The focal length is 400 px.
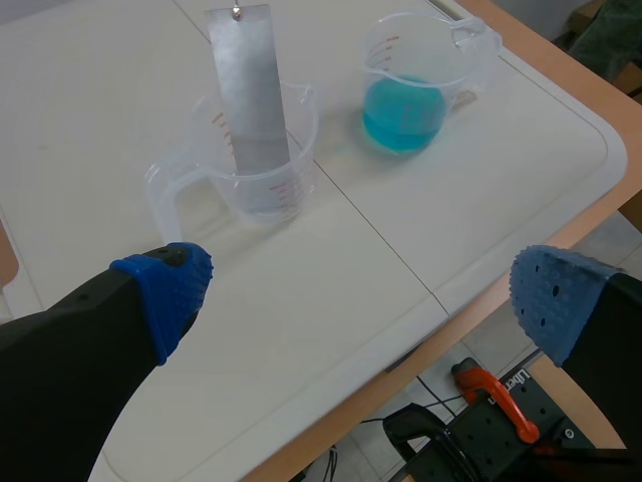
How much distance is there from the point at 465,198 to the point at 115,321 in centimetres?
32.7

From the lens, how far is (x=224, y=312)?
0.973 ft

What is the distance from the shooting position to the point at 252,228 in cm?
33.0

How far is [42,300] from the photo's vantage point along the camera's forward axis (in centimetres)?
29.4

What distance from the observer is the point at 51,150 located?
1.178 feet

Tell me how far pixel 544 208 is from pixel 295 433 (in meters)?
0.28

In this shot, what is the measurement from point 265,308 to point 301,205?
0.314ft

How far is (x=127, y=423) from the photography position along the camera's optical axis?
0.26m

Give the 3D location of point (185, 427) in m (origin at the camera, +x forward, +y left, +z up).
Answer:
(0.259, 0.092, -0.118)

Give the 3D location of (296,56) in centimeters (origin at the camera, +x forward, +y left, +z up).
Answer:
(42.7, 3.0, 20.9)

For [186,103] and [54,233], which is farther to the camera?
[186,103]

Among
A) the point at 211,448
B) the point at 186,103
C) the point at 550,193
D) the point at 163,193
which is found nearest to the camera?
the point at 211,448

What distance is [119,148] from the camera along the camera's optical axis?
1.191 ft

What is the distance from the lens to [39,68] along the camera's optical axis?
405 millimetres

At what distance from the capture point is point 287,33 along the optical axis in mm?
445

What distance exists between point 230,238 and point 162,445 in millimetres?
156

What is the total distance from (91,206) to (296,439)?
25.3 cm

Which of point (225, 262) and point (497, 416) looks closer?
point (225, 262)

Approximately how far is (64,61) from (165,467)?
411 mm

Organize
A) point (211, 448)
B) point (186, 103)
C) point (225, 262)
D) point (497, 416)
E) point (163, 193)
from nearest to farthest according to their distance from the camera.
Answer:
point (211, 448), point (163, 193), point (225, 262), point (186, 103), point (497, 416)

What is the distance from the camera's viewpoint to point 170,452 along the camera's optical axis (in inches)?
9.92

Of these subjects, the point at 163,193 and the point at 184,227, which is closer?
the point at 163,193

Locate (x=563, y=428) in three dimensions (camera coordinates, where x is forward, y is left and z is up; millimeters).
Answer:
(450, -276, -207)
